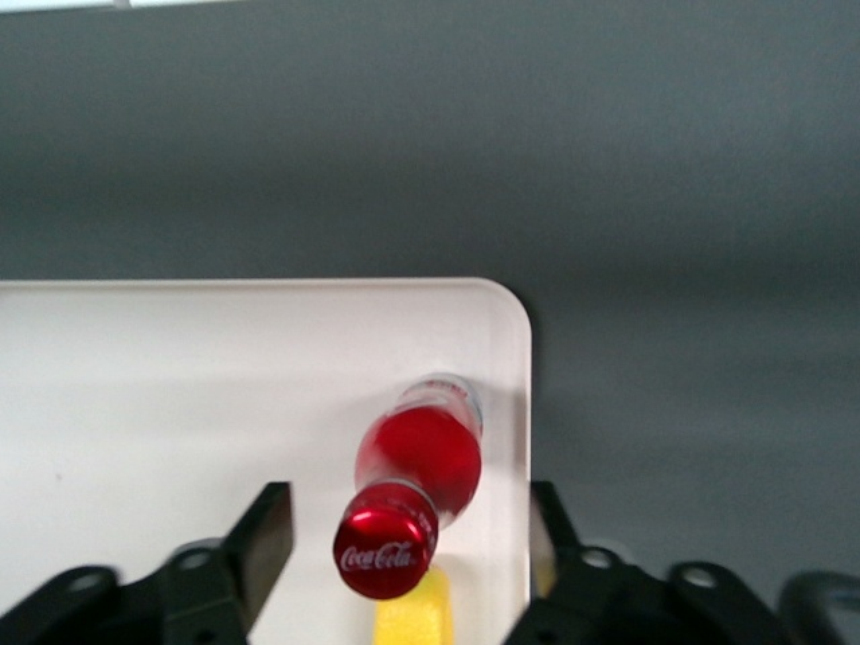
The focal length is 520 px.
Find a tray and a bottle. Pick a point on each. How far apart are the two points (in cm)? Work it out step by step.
Tray: pixel (156, 399), depth ≈ 32.2 cm
Bottle: pixel (419, 450), depth ≈ 19.0 cm
Difference in the image plane ≈ 16.9 cm
Depth difference = 32.2 - 19.0 = 13.2 cm
Straight-line distance = √(difference in the image plane² + depth difference²) = √(16.9² + 13.2²) = 21.4 cm
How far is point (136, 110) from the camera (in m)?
0.316
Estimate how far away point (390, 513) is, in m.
0.145
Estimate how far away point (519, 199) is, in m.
0.307
